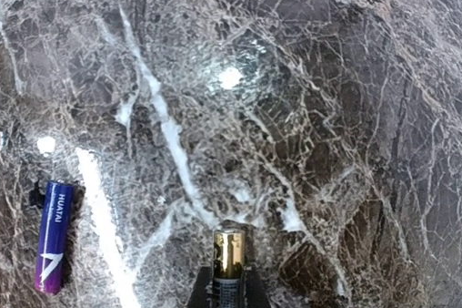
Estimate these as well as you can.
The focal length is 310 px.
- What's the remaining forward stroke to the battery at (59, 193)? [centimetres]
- 1.7 cm
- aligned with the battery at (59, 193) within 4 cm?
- no
